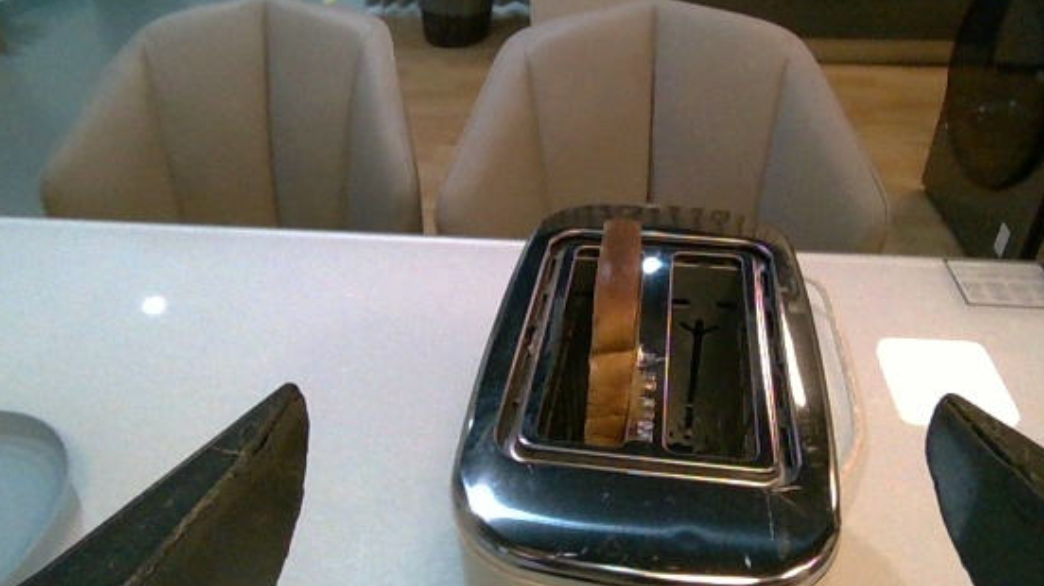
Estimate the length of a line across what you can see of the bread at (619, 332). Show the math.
True size ≈ 2.0 cm
Endpoints: (592, 331), (639, 334)
Apparent size = √((639 − 592)² + (334 − 331)²) = 47 px
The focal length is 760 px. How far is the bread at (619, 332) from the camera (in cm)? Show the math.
Depth = focal length × true size / apparent size = 760 × 2.0 / 47 = 32.3 cm
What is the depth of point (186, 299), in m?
0.699
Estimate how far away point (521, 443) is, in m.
0.300
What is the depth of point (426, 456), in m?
0.538
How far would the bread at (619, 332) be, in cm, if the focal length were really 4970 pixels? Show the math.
Depth = focal length × true size / apparent size = 4970 × 2.0 / 47 = 211.5 cm
